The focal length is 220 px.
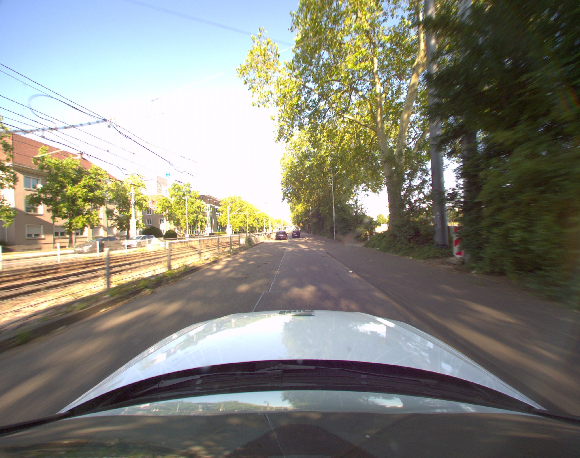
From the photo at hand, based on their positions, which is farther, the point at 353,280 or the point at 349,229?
the point at 349,229

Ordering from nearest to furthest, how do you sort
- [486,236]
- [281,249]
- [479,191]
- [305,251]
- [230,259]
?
[486,236] < [479,191] < [230,259] < [305,251] < [281,249]

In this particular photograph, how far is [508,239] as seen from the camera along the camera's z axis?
14.0ft

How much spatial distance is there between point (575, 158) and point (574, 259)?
65.3 inches

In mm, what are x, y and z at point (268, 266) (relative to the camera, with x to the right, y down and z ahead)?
(-1094, 1638, 9179)

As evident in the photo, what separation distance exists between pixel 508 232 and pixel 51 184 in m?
49.3

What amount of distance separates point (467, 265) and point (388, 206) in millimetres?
5497

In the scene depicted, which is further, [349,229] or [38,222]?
[38,222]

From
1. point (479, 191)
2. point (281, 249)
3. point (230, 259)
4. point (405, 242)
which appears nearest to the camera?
point (479, 191)

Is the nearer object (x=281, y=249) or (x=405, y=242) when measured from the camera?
(x=405, y=242)

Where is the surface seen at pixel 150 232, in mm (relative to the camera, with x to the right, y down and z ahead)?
(-34675, 1213, 52335)

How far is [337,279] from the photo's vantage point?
6.74 meters

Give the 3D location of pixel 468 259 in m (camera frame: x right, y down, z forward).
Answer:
(5.05, 0.90, 6.28)

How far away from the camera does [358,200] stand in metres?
20.3

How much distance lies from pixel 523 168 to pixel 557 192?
582 mm

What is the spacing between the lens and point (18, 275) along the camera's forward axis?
9.45 meters

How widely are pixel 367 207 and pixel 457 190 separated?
49.8ft

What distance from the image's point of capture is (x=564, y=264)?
362 centimetres

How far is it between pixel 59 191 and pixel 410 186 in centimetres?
4498

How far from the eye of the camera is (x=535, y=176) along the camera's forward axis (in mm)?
3755

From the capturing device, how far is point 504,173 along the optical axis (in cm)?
348

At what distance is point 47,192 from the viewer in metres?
31.1

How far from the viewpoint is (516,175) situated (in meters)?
4.03
